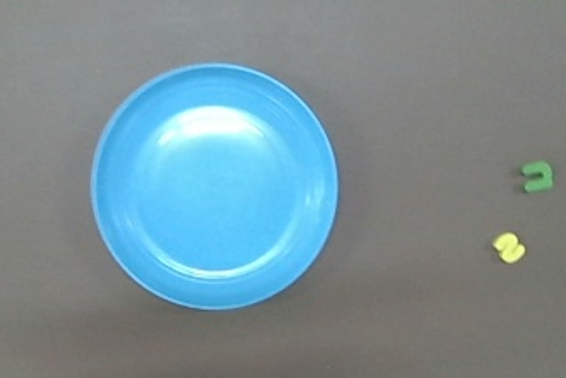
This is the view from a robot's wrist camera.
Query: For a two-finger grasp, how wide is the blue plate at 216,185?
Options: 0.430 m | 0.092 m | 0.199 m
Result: 0.199 m
